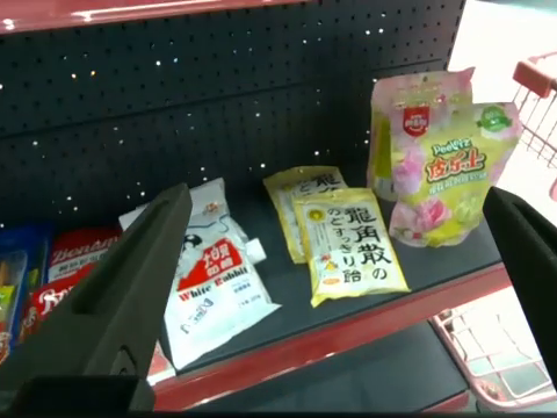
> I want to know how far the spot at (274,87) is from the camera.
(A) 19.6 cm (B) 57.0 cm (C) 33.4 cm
(B) 57.0 cm
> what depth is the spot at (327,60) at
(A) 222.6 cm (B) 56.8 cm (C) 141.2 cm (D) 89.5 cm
(B) 56.8 cm
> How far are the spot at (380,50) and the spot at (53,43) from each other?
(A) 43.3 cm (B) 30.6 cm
(A) 43.3 cm
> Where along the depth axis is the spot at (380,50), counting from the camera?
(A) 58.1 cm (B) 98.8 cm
(A) 58.1 cm
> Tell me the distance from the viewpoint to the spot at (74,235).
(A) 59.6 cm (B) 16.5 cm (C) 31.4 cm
(A) 59.6 cm
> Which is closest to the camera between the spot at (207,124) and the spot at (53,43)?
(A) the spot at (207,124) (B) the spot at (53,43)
(B) the spot at (53,43)
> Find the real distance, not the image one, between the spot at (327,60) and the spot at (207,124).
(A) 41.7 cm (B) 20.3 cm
(B) 20.3 cm
